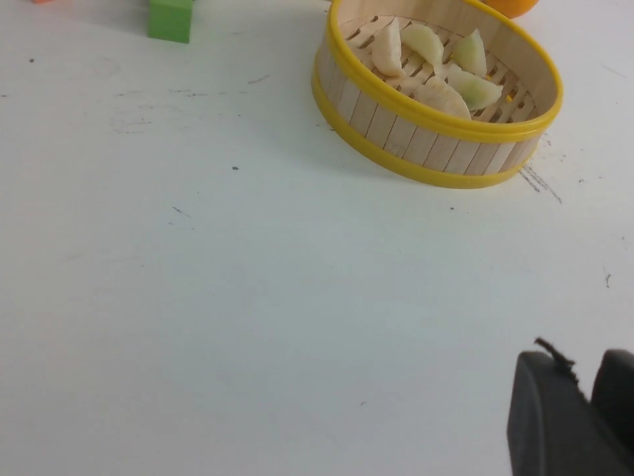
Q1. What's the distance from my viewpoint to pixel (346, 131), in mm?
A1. around 502mm

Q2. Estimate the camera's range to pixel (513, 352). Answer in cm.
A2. around 40.1cm

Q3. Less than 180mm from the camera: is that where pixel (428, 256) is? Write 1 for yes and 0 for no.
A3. 0

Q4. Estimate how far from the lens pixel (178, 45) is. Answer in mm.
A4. around 535mm

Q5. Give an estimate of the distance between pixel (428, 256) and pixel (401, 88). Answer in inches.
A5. around 6.6in

